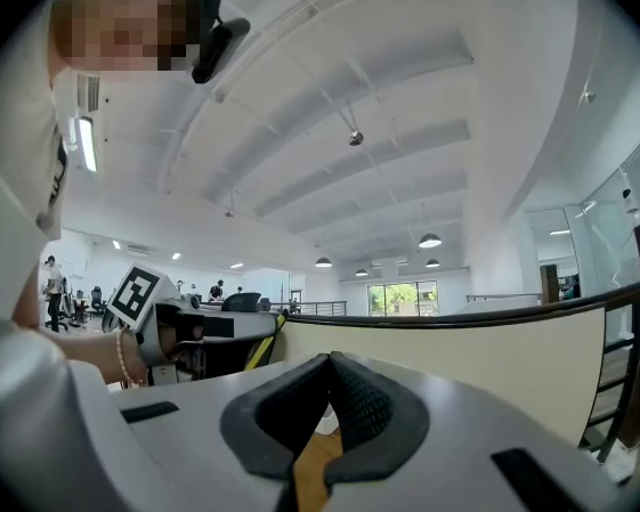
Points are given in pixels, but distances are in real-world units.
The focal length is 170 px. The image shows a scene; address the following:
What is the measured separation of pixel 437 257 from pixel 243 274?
6910 mm

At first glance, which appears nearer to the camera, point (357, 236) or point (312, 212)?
point (312, 212)

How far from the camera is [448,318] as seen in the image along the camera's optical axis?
501 mm

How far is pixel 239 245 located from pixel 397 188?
4598 millimetres

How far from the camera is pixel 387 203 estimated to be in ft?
14.283

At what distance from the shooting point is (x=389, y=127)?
7.947 ft

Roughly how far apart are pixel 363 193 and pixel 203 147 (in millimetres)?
3548

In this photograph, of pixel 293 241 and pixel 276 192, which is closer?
pixel 276 192

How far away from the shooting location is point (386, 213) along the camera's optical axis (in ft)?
15.371

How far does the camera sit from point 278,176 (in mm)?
3662

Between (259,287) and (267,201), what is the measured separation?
292.2 cm

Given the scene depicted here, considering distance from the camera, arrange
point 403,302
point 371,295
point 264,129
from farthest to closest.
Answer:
1. point 371,295
2. point 403,302
3. point 264,129

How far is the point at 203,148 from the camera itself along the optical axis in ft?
8.512

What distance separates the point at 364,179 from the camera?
143.87 inches

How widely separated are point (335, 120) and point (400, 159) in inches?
59.12

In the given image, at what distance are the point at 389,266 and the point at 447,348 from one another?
20.156 feet

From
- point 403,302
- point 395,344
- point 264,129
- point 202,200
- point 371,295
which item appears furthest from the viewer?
point 371,295

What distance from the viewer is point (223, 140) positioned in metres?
2.543

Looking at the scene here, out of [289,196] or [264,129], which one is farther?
[289,196]

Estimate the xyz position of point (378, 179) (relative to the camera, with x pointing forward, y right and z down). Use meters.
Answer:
(3.616, 1.288, -1.743)

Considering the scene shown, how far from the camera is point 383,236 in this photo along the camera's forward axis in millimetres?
5667

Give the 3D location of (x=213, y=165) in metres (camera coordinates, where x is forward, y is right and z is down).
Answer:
(3.066, -2.170, -1.850)

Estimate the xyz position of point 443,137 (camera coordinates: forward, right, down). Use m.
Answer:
(2.337, 2.148, -2.176)
